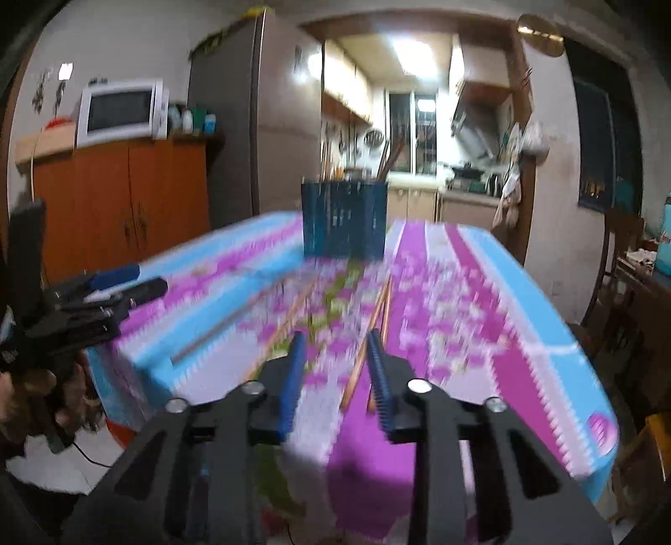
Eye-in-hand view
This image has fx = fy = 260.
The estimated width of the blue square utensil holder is 14.0 cm.
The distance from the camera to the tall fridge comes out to 86.1 cm.
